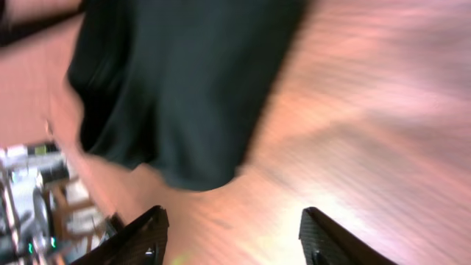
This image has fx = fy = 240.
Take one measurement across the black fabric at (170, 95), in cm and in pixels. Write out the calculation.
True size ≈ 13.9 cm
Opposite edges: (79, 95), (267, 95)
Size in the image = 267 - 79 = 188 px
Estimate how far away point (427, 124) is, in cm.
13.4
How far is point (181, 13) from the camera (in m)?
0.14
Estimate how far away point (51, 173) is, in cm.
311.4
